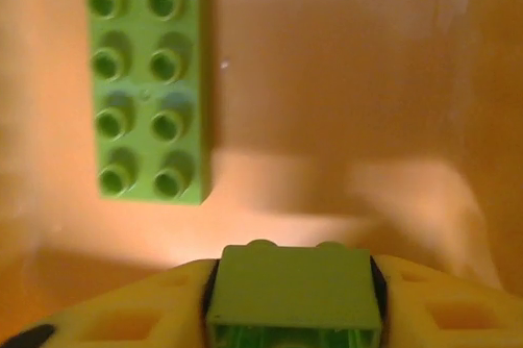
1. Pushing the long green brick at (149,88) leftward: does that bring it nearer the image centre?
no
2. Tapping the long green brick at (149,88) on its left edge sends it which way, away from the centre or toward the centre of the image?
toward the centre
